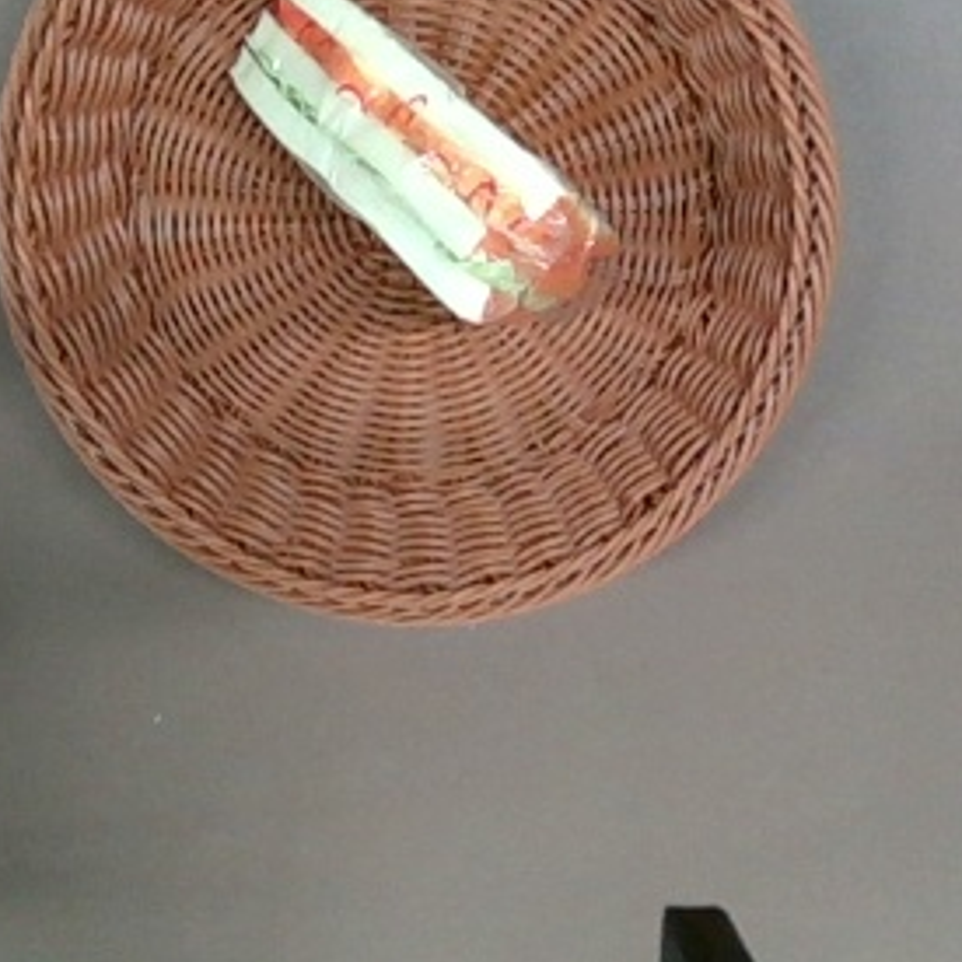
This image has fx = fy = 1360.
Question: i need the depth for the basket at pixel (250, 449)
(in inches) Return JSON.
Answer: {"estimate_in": 20.6}

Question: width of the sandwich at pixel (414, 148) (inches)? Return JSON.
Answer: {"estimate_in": 2.0}

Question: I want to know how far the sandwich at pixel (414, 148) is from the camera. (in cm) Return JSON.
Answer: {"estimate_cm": 41.2}

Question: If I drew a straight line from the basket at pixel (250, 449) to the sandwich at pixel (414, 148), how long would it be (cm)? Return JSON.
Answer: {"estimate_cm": 16.2}

